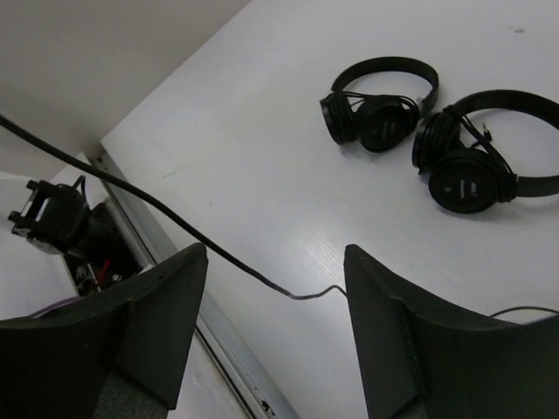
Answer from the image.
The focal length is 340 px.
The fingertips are 24.8cm off the tabletop.
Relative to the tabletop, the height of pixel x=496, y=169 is 5.7cm.
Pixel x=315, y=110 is 0.0cm above the tabletop.
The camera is 37.4cm above the tabletop.
